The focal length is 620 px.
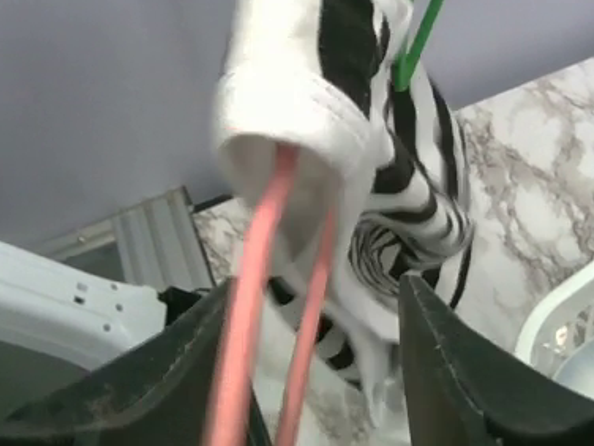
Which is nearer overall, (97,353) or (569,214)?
(97,353)

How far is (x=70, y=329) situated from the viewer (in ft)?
1.44

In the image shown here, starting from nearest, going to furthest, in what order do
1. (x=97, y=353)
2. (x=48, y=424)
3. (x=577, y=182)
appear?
(x=48, y=424), (x=97, y=353), (x=577, y=182)

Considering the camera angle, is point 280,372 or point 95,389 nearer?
point 95,389

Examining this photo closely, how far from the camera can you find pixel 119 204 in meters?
0.78

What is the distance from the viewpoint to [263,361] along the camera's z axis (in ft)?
2.02

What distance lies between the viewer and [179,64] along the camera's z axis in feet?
2.19

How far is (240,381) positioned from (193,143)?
647 millimetres

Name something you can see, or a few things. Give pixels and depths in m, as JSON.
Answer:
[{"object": "pink rods", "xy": [236, 380], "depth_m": 0.119}]

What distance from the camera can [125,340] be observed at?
45.6cm

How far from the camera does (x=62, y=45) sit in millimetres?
612

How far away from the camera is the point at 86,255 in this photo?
0.75 metres

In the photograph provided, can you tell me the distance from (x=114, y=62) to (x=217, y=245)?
8.92 inches

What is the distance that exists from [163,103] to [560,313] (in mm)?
472

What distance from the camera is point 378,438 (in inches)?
21.52

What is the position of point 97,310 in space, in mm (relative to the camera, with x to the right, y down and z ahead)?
(-140, 61, 449)

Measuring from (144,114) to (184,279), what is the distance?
18.7 centimetres

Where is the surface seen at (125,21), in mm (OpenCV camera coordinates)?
(-167, -197, 616)
